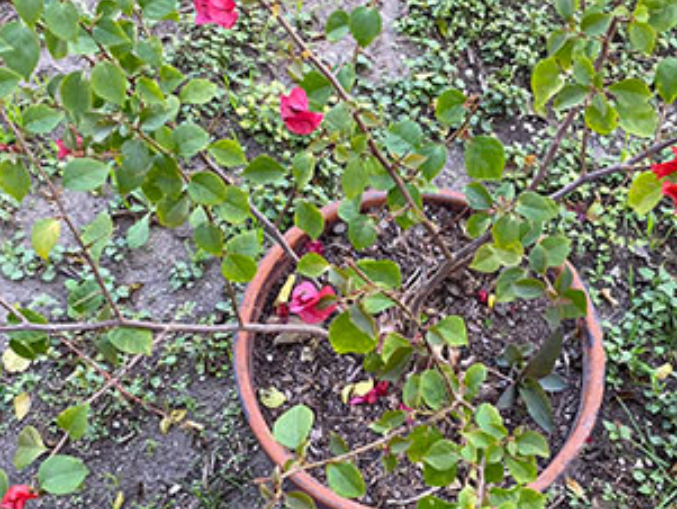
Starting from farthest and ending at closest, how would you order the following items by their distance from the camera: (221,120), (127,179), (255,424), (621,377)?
(221,120) → (621,377) → (255,424) → (127,179)

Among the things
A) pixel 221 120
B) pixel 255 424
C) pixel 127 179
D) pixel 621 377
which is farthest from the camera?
pixel 221 120

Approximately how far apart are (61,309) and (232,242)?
111cm

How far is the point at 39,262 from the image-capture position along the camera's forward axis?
9.32 feet

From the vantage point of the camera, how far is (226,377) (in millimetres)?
2635

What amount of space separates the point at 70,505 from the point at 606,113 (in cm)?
165

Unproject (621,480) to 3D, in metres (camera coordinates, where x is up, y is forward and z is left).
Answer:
(-0.59, 2.44, -0.73)

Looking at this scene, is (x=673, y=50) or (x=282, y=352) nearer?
(x=282, y=352)

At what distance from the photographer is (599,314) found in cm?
272

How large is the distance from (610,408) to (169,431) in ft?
3.84

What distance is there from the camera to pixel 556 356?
2.17 m

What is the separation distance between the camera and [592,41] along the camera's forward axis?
1.65 m

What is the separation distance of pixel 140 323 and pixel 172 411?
2.30 feet

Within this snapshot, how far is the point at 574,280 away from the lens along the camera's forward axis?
2158 millimetres

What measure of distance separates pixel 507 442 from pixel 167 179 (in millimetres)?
744

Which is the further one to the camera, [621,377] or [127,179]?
[621,377]

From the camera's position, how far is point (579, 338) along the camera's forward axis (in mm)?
2360

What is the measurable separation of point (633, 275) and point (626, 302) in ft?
0.28

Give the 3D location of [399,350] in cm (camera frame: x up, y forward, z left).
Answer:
(-17, 172, -11)

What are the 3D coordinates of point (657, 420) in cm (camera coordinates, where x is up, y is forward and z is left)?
(-44, 253, -86)

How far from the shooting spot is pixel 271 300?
8.07ft

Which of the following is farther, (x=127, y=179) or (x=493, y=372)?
(x=493, y=372)

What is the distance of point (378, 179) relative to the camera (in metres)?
1.91
